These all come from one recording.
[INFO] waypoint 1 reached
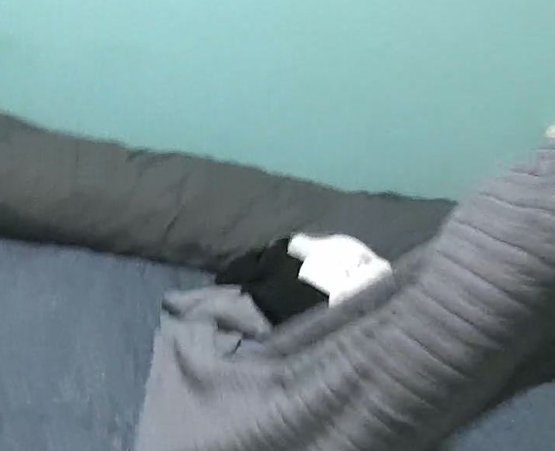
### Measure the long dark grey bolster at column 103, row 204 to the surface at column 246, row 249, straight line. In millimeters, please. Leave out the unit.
299

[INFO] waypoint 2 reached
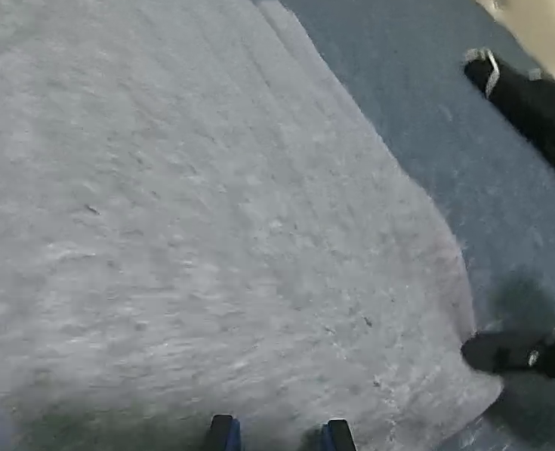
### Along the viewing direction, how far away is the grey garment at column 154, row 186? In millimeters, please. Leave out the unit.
176

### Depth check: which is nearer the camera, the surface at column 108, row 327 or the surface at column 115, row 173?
surface at column 108, row 327

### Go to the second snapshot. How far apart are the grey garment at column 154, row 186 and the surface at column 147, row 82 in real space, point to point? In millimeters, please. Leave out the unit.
73

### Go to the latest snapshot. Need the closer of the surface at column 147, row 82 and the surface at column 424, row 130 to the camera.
surface at column 147, row 82

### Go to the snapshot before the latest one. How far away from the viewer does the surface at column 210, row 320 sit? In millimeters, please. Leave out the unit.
704

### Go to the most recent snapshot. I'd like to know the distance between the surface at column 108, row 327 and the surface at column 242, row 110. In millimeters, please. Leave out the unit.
139

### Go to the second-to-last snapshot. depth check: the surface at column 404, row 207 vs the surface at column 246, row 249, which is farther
surface at column 404, row 207

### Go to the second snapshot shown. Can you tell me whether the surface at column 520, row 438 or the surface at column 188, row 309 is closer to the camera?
surface at column 188, row 309

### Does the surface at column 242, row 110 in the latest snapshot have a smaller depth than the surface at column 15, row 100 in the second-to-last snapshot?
Yes.

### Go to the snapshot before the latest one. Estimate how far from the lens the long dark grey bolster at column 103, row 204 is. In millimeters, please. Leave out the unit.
888

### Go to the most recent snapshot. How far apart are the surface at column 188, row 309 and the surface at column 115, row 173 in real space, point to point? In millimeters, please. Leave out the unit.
64

